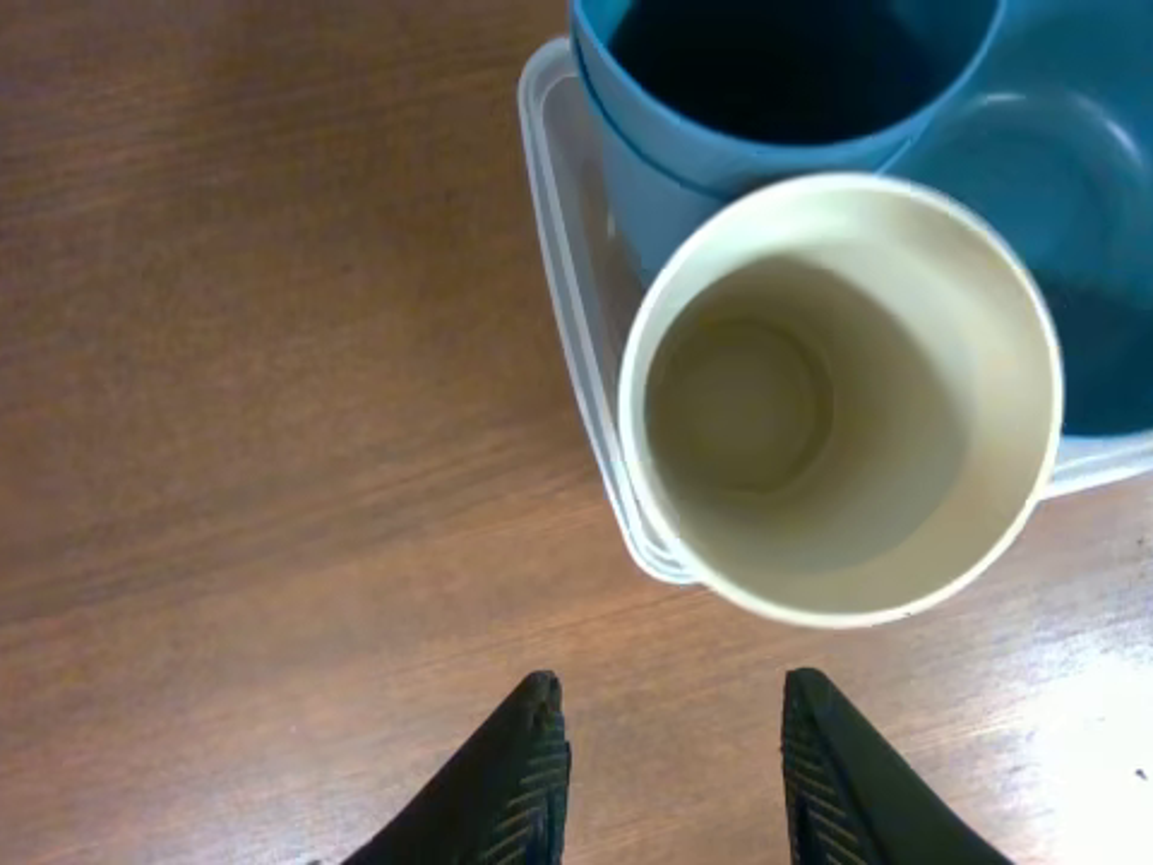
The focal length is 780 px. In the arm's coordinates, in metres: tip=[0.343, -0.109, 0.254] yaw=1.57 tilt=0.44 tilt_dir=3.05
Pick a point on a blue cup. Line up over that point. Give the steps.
Blue cup: at (1125, 147)
Going straight down, the gripper lands at: (655, 500)
Offset right in the image ≈ 0.194 m
Offset up in the image ≈ 0.153 m
Image right, in the arm's axes = (cos(yaw), sin(yaw)) = (cos(1.57), sin(1.57)) = (0.001, 1.000)
Image up, in the arm's axes = (-sin(yaw), cos(yaw)) = (-1.000, 0.001)
Move = offset right × image right + offset up × image up = 0.194 × (0.001, 1.000) + 0.153 × (-1.000, 0.001) = (-0.153, 0.194) m
Target = tip + move = (0.343, -0.109) + (-0.153, 0.194) = (0.190, 0.085) m
Length of the move = √((-0.153)² + 0.194²) = 0.247 m
Lined up before the move (within 0.02 m)? 0.247 ≥ 0.02, so no
